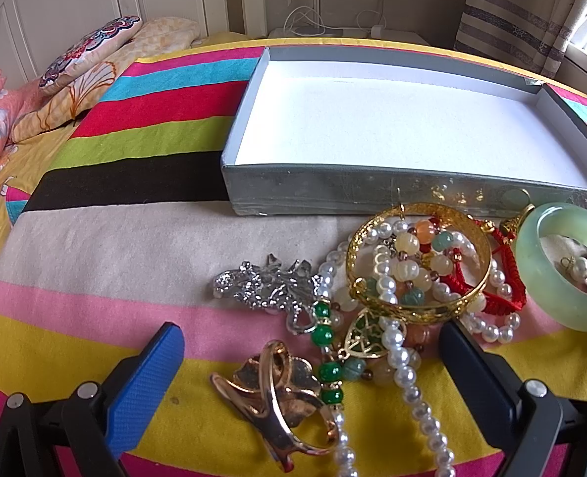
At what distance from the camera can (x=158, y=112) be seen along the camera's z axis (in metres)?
0.234

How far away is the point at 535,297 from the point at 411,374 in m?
0.072

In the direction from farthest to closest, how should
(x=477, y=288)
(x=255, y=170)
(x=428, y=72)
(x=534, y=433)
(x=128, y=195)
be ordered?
(x=428, y=72) > (x=128, y=195) > (x=255, y=170) > (x=477, y=288) > (x=534, y=433)

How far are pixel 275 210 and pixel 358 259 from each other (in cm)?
4.8

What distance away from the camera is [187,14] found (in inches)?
31.15

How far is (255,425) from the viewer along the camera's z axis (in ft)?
0.281

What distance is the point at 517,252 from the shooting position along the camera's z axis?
0.114 m

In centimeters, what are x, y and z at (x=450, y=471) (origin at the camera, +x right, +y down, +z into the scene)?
(5.3, 8.2, 7.2)

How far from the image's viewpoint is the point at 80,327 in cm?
12.0

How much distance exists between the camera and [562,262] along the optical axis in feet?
0.401

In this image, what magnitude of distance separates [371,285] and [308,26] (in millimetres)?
976

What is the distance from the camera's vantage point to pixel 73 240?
0.153 m

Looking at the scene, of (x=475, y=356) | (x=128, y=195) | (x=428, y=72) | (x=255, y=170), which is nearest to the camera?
(x=475, y=356)

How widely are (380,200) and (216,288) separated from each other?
0.084 m

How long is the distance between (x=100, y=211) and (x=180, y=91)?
153mm

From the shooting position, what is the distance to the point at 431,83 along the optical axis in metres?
0.238

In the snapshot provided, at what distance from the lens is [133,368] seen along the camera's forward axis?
7.7 cm

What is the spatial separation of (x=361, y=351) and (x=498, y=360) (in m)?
0.048

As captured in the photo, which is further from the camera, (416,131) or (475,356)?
(416,131)

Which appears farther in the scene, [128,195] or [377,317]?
[128,195]

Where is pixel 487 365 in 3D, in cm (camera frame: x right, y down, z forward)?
(5.6, 3.7, 7.0)

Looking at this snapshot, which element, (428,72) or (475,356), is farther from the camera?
(428,72)

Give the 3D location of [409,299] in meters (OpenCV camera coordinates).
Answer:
(0.044, 0.023, 0.108)
